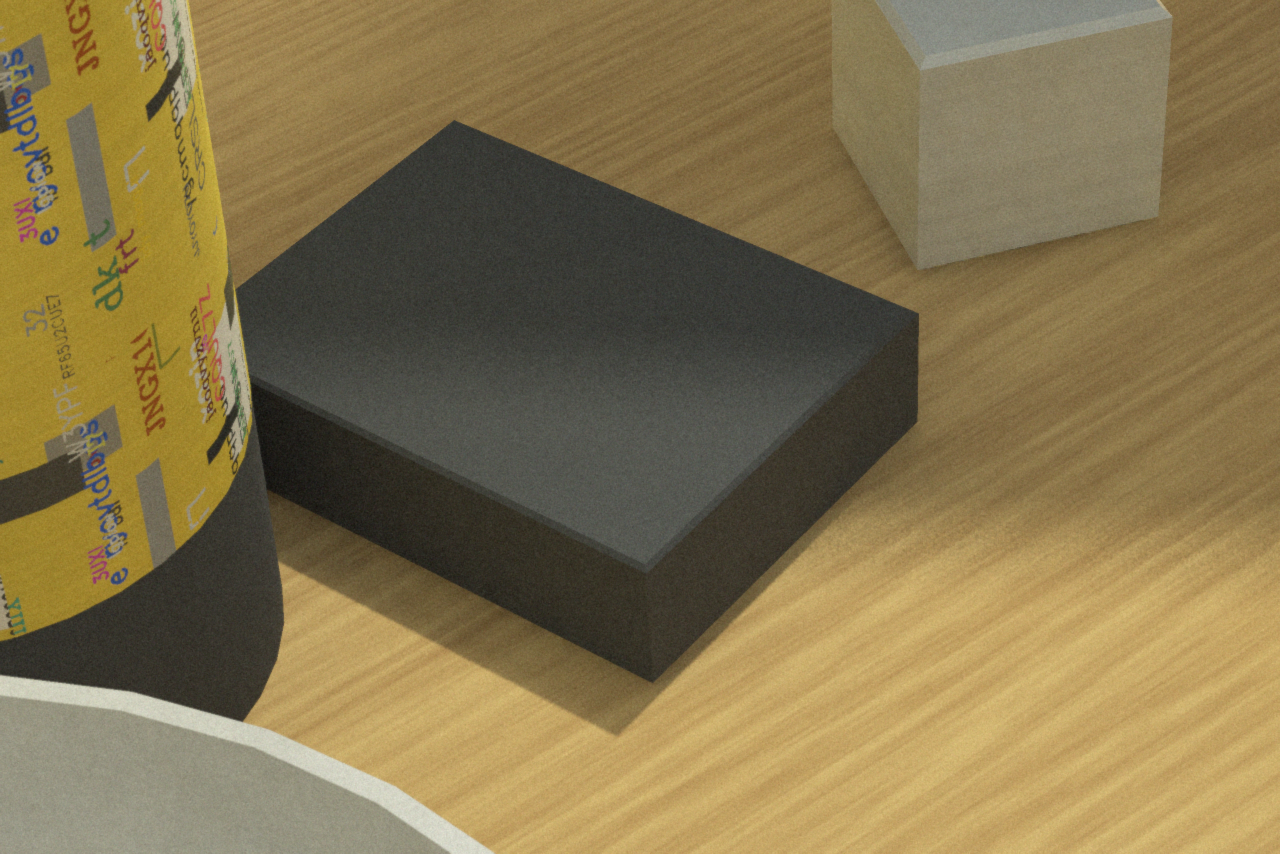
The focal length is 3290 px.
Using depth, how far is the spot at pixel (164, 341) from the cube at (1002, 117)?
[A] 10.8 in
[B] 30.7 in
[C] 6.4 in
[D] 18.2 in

C

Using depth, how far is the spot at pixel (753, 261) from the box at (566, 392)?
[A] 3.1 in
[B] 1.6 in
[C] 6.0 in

B

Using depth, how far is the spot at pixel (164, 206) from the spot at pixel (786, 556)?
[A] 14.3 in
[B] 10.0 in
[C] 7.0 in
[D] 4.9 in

D

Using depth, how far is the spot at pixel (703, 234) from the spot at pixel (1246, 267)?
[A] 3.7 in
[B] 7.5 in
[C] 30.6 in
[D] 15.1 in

A

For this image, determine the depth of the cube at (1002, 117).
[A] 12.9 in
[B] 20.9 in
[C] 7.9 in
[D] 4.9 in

B

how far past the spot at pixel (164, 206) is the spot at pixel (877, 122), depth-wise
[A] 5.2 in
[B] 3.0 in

A

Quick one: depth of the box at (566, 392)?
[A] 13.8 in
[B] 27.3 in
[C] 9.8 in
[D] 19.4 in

D

